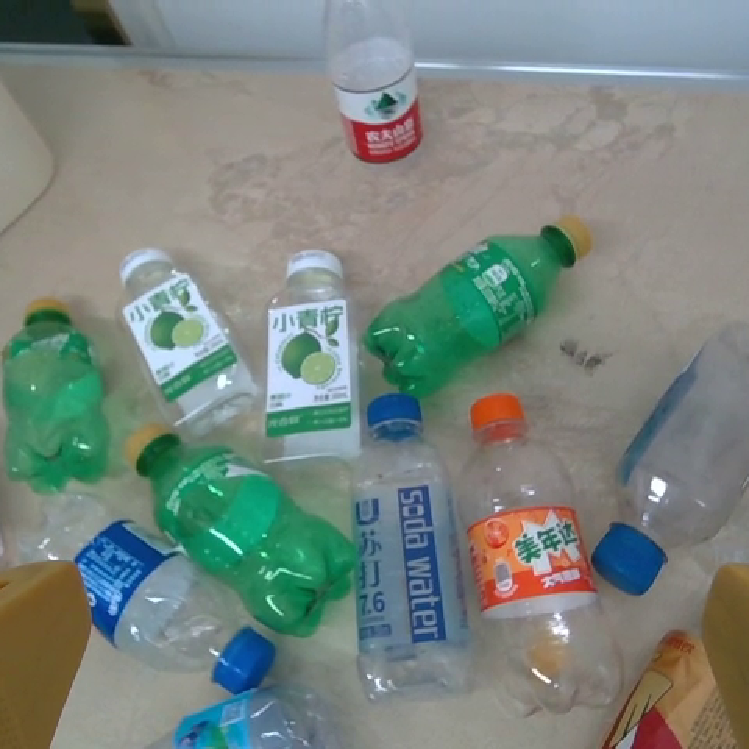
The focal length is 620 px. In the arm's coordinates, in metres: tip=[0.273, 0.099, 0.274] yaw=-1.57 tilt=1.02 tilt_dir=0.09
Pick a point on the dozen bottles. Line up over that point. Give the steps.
Dozen bottles: at (252, 539)
Spot straight below the gripper: (466, 691)
Error right in the picture ≈ -0.109 m
Error up in the picture ≈ 0.073 m
Picture right, in the arm's axes = (cos(yaw), sin(yaw)) = (cos(-1.57), sin(-1.57)) = (0.001, -1.000)
Picture up, in the arm's axes = (-sin(yaw), cos(yaw)) = (1.000, 0.001)
Move = error right * picture right + error up * picture up = -0.109 * (0.001, -1.000) + 0.073 * (1.000, 0.001) = (0.073, 0.109) m
New position = tip + move = (0.273, 0.099) + (0.073, 0.109) = (0.346, 0.208) m
Length of the move = sqrt(0.073^2 + 0.109^2) = 0.131 m
Lined up before the move (within 0.02 m)? 0.131 >= 0.02, so no
